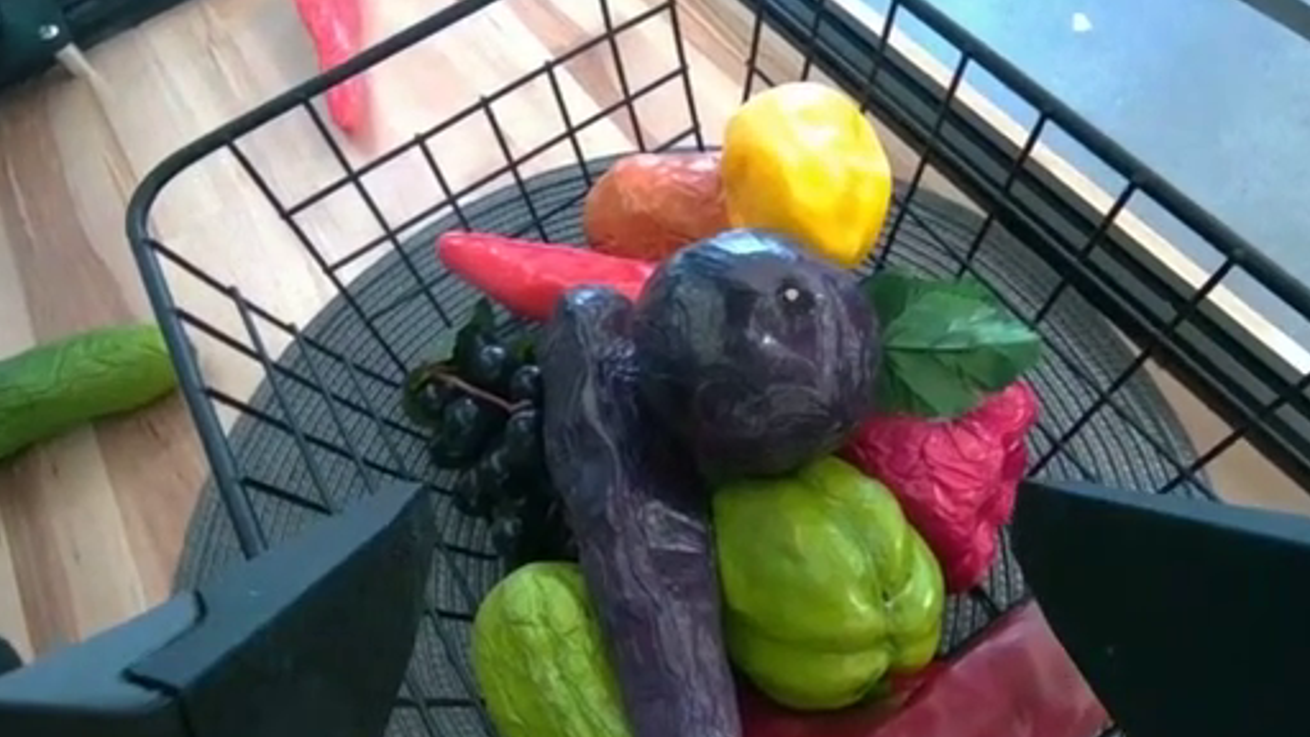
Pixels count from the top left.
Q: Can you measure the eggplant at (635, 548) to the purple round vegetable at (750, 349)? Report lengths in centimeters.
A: roughly 5.8 centimeters
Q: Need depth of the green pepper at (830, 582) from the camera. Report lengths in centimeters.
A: roughly 20.1 centimeters
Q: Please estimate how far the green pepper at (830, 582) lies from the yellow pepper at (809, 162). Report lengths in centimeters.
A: roughly 12.5 centimeters
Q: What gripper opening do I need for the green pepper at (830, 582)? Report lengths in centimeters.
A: roughly 5.5 centimeters
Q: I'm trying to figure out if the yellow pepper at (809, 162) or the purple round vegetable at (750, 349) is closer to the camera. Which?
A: the purple round vegetable
